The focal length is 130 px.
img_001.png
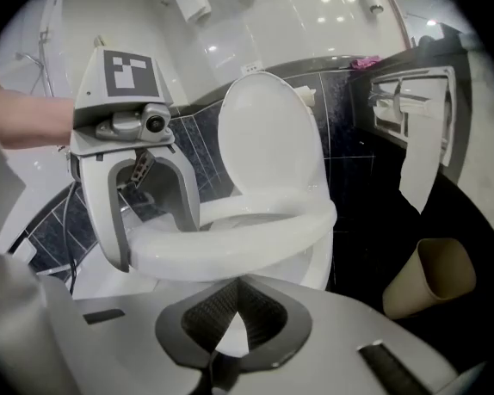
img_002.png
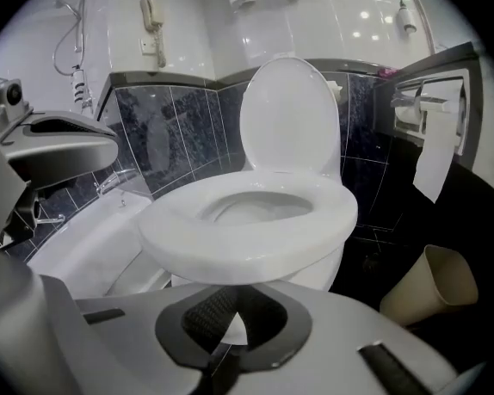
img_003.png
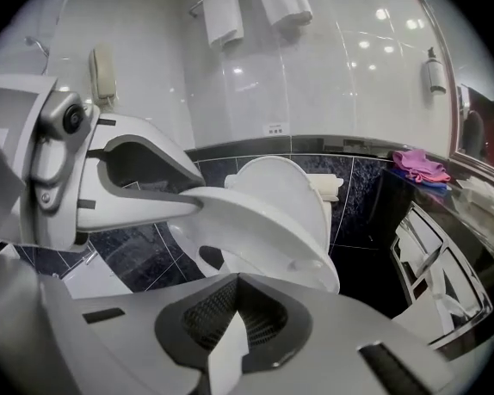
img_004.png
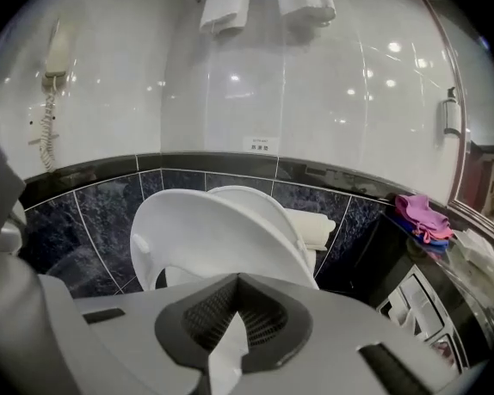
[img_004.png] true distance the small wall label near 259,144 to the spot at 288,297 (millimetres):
360
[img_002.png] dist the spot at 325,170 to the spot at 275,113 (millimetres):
272
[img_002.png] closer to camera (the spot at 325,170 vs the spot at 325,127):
spot at 325,127
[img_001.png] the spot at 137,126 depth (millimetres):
86
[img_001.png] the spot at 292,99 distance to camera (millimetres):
353
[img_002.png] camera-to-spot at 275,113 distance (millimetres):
428
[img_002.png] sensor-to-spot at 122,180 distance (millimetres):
544
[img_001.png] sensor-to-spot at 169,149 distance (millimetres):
135
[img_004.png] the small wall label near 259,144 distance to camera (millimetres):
356
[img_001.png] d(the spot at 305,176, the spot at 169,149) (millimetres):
421
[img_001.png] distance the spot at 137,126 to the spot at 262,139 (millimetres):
417
